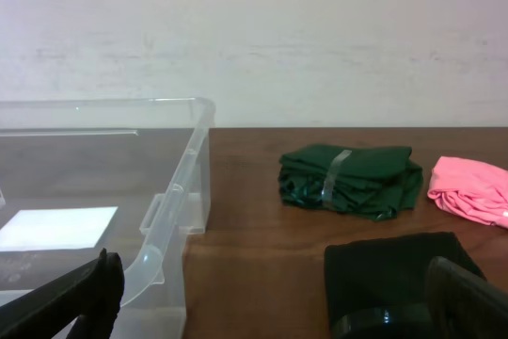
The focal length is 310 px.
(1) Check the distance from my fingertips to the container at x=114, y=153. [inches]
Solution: 13.5 in
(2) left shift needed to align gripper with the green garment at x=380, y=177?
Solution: No
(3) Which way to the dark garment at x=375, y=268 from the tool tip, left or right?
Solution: Right
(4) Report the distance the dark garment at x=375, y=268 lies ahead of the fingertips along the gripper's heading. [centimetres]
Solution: 12.5 cm
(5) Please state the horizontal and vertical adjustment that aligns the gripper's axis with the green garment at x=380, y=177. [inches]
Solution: Right by 5.0 in, then down by 3.6 in
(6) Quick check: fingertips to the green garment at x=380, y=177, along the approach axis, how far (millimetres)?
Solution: 258 mm
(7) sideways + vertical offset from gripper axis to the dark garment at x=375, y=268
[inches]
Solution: Right by 3.3 in, then down by 4.4 in
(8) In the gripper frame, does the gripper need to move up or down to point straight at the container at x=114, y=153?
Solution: Down
